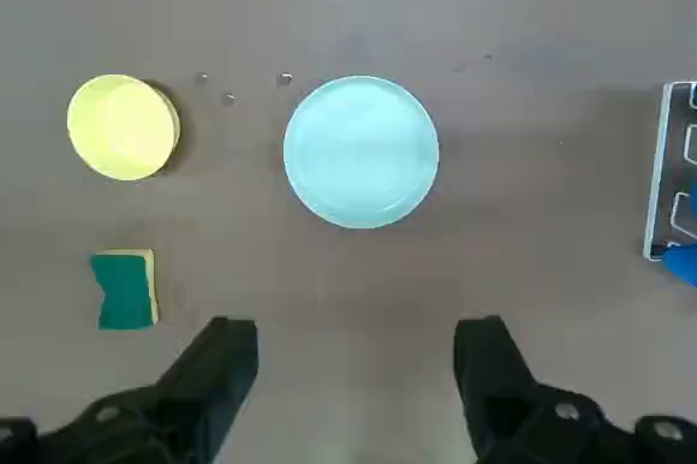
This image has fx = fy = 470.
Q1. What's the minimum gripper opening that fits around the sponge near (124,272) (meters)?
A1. 0.065

